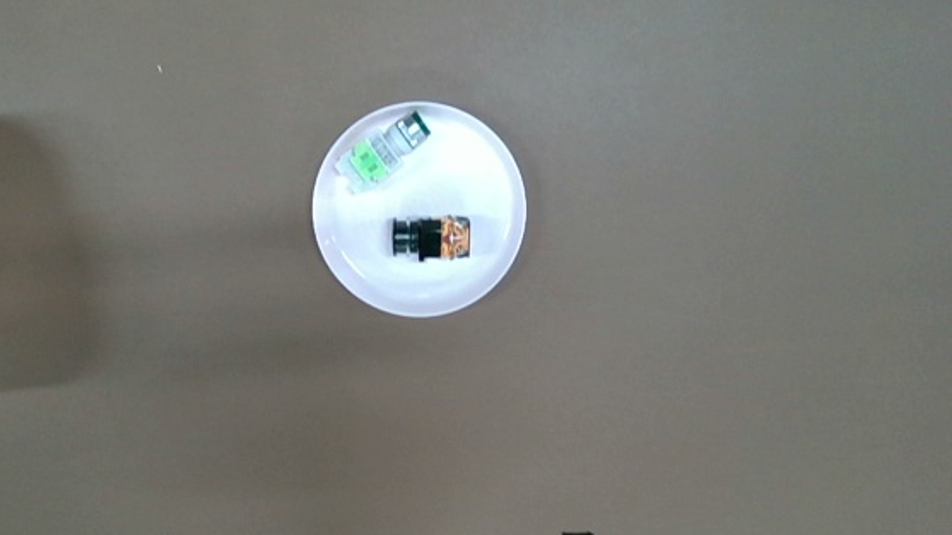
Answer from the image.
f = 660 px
Tell me the width of the plate in the real world.
[A] 4 inches [B] 3 inches [C] 7 inches
[C]
What's the depth of the plate in this frame?
[A] 13 inches [B] 23 inches
[B]
Depth estimate for the switch, please.
[A] 72 inches [B] 33 inches [C] 22 inches [D] 49 inches
[C]
